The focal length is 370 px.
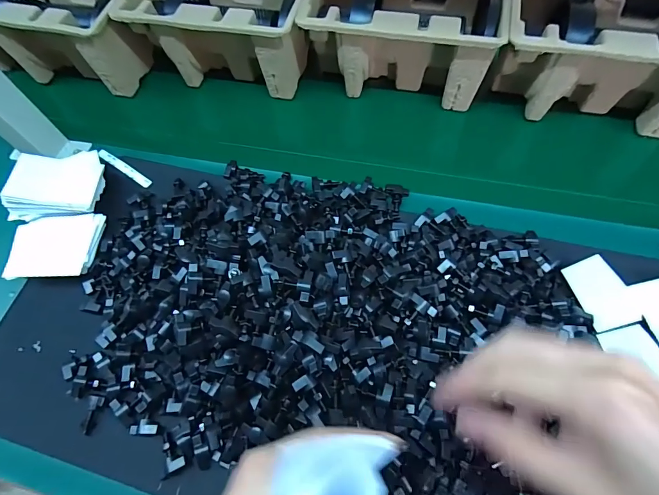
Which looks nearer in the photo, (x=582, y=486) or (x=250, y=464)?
(x=582, y=486)

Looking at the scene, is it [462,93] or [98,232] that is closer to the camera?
[98,232]

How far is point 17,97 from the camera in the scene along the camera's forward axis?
0.392m

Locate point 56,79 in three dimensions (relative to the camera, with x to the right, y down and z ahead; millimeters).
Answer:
(-405, -249, 532)

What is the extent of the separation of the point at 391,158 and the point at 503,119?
153 millimetres

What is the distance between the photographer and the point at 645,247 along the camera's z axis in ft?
1.248

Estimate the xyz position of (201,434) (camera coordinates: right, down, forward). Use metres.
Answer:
(-0.105, 0.153, 0.311)

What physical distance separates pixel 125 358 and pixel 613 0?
0.607 meters

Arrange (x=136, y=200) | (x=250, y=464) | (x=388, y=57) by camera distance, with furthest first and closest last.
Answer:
(x=388, y=57), (x=136, y=200), (x=250, y=464)

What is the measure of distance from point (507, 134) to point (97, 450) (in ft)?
1.859

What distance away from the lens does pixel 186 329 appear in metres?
0.302

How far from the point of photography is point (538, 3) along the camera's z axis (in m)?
0.424

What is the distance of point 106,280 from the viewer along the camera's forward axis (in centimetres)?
36.5

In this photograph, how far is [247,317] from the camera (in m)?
0.299

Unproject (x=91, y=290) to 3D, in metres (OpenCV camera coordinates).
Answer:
(-0.238, 0.042, 0.369)

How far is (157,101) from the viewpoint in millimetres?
533

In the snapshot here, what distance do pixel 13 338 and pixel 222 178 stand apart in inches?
10.21

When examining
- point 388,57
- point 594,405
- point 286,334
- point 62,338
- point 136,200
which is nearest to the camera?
point 594,405

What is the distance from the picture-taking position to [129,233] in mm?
382

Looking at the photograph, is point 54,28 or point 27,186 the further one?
point 54,28

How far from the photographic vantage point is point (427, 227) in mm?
380

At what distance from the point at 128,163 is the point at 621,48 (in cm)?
53.9

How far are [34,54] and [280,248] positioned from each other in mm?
484
